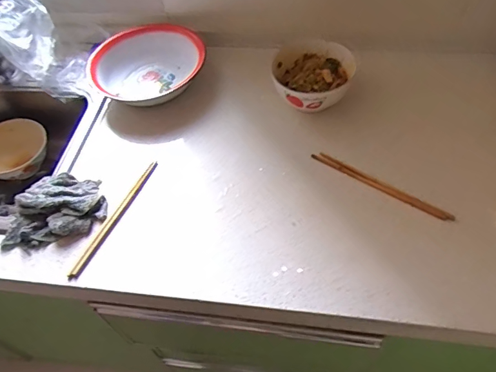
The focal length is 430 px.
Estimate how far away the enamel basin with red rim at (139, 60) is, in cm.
90.0
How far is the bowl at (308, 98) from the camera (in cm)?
81.5
